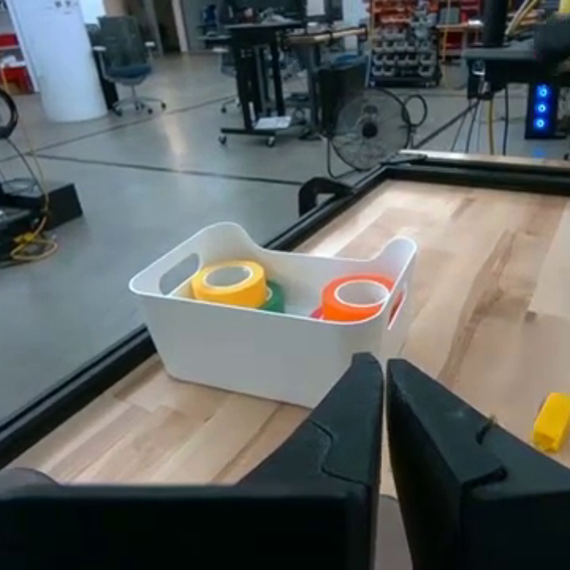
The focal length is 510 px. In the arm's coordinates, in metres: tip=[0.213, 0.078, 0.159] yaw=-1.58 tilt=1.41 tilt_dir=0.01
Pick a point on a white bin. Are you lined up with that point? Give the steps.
White bin: pixel (269, 355)
Going straight down, the gripper lands: below the image
Error right in the image ≈ -0.067 m
Error up in the image ≈ 0.195 m
Image right, in the arm's axes = (cos(yaw), sin(yaw)) = (cos(-1.58), sin(-1.58)) = (-0.009, -1.000)
Image up, in the arm's axes = (-sin(yaw), cos(yaw)) = (1.000, -0.009)
Move = error right × image right + error up × image up = -0.067 × (-0.009, -1.000) + 0.195 × (1.000, -0.009) = (0.196, 0.065) m
Goal = tip + move = (0.213, 0.078) + (0.196, 0.065) = (0.409, 0.143) m
Length of the move = √(0.196² + 0.065²) = 0.206 m
Lined up (within 0.02 m)? 0.206 ≥ 0.02, so no
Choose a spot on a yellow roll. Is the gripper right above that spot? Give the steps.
Yellow roll: pixel (227, 284)
Going straight down, the gripper lands: below the image
Error right in the image ≈ -0.117 m
Error up in the image ≈ 0.303 m
Image right, in the arm's axes = (cos(yaw), sin(yaw)) = (cos(-1.58), sin(-1.58)) = (-0.009, -1.000)
Image up, in the arm's axes = (-sin(yaw), cos(yaw)) = (1.000, -0.009)
Move = error right × image right + error up × image up = -0.117 × (-0.009, -1.000) + 0.303 × (1.000, -0.009) = (0.304, 0.114) m
Goal = tip + move = (0.213, 0.078) + (0.304, 0.114) = (0.517, 0.192) m
Length of the move = √(0.304² + 0.114²) = 0.325 m
Lined up (within 0.02 m)? 0.325 ≥ 0.02, so no
